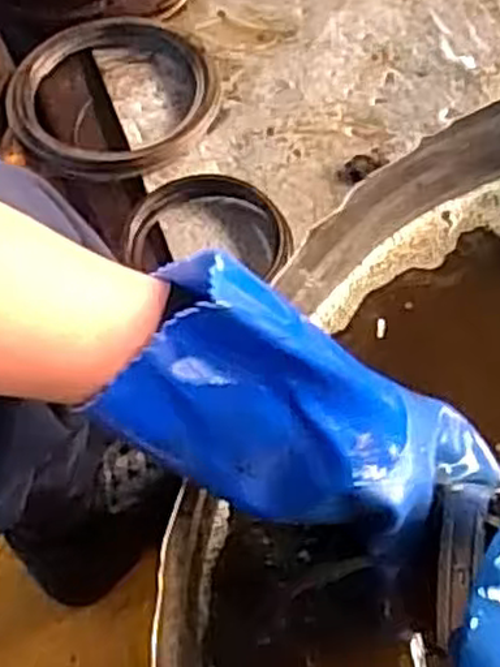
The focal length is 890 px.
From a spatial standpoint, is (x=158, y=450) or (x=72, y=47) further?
(x=72, y=47)

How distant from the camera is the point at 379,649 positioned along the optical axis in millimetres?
442

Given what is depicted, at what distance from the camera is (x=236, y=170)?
0.896m

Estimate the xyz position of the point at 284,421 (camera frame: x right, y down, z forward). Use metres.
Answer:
(0.014, 0.036, 0.366)

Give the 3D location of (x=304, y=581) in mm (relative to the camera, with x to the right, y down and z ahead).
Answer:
(28, 124, 454)

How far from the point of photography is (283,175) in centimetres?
89.7

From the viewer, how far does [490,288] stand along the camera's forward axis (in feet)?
1.717

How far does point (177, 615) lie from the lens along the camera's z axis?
0.411 meters

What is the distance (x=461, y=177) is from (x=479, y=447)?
179 millimetres

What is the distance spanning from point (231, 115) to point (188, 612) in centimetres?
62.1

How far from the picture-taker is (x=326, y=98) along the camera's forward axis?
94.5 cm

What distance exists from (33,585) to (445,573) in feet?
1.567

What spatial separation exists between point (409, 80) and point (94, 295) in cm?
68.1

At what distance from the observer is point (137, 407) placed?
367 millimetres

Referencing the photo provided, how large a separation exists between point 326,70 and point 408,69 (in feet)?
0.298

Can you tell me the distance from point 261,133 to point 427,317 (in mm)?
460

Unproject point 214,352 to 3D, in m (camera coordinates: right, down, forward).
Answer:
(-0.014, 0.007, 0.353)

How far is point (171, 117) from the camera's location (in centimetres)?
93.3

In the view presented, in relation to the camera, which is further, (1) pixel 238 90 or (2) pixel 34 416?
(1) pixel 238 90

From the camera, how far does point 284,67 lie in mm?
964

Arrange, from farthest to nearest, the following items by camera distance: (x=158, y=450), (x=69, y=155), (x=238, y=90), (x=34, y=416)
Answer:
(x=238, y=90) → (x=69, y=155) → (x=34, y=416) → (x=158, y=450)

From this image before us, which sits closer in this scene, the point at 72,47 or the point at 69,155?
the point at 69,155

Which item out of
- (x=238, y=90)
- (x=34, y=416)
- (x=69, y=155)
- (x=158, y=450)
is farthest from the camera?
(x=238, y=90)
